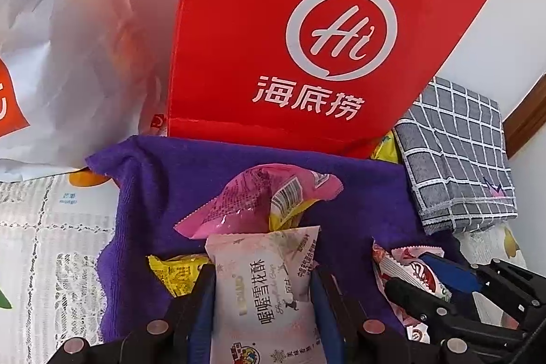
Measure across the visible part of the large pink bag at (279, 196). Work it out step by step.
True size ≈ 11.3 cm
Edge pixels: (202, 205), (341, 190)
Size in the image = √((341 − 202)² + (205 − 190)²) = 140 px
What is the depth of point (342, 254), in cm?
25.5
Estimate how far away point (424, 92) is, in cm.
34.1
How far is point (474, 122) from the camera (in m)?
0.383
